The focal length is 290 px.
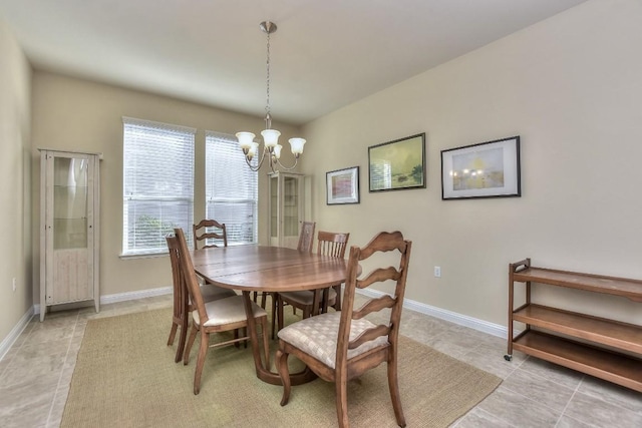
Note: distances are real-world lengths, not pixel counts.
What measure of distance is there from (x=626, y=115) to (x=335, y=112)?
3224mm

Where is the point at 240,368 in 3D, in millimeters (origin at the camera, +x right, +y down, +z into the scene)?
(-579, 1108, 2070)

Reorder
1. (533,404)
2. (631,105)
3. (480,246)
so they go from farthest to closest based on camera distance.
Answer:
(480,246), (631,105), (533,404)

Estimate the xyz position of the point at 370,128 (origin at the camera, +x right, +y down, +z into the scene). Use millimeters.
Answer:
(666, -1144, 3875)

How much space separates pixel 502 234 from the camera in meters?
2.63

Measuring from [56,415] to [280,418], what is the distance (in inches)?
48.2

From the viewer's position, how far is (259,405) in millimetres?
1679

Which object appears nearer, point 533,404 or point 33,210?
point 533,404

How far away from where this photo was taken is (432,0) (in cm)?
212

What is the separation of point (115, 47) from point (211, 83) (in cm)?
98

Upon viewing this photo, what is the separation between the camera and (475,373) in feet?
6.60

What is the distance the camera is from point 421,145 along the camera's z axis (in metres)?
3.25

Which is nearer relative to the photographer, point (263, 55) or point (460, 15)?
point (460, 15)

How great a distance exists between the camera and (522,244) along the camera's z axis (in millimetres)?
2504

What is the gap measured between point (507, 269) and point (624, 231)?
820 millimetres

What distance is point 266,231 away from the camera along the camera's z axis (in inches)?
190

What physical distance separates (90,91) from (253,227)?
267 centimetres

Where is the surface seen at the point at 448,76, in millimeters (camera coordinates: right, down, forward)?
(1331, -1430, 3004)

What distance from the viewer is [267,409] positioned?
164 centimetres

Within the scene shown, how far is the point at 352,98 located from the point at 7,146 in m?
3.59

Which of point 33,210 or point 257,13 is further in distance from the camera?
point 33,210

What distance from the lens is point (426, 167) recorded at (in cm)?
322

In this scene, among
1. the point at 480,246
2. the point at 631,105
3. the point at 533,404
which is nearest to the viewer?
the point at 533,404
